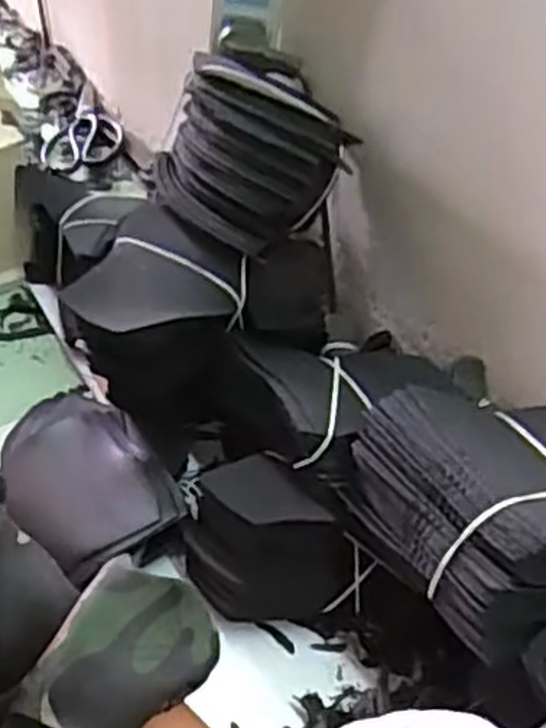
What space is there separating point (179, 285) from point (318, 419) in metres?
0.138

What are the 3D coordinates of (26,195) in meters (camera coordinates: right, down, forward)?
(-0.231, -0.155, 0.810)

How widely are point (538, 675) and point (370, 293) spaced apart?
1.165 ft

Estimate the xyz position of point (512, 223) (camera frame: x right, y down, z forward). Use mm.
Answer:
(150, -86, 608)

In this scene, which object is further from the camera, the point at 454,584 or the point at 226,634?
the point at 226,634

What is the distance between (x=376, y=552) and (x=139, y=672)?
0.902 ft

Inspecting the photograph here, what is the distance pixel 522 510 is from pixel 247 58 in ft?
1.282

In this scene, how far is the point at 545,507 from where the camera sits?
1.597ft

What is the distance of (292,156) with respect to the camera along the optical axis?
1.905 feet

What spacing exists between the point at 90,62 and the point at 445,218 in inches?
24.99

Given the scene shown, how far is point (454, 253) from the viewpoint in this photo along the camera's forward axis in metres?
0.654

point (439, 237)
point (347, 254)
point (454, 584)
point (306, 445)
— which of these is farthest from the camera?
point (347, 254)

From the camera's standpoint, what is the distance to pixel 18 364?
0.799 meters

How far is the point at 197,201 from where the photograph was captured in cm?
62.7

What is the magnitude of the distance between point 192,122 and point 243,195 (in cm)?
7.7

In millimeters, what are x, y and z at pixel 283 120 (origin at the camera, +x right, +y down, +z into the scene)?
(3, -151, 590)

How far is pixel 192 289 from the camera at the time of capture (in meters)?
0.610

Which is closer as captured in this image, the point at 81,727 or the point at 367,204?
the point at 81,727

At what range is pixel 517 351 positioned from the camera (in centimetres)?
62.7

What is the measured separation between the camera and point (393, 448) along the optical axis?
533mm

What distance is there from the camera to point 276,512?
1.864 ft

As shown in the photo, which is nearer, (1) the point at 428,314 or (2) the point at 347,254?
(1) the point at 428,314

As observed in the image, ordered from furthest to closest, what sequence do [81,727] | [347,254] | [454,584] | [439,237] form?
[347,254] > [439,237] > [454,584] > [81,727]
